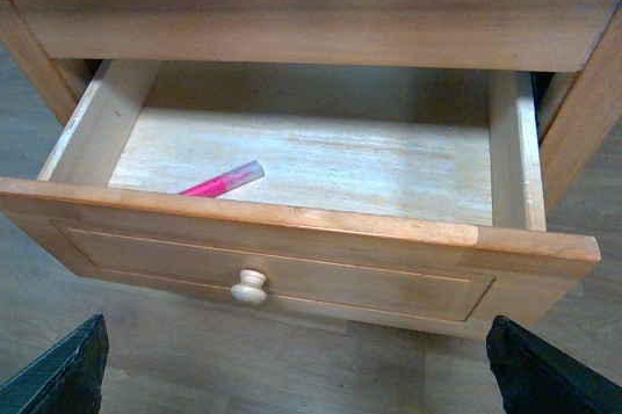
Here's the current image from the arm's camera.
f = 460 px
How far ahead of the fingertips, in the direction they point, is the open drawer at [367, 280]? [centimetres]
15.4 centimetres
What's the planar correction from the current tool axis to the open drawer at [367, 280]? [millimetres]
63 millimetres to the right, then 103 millimetres down
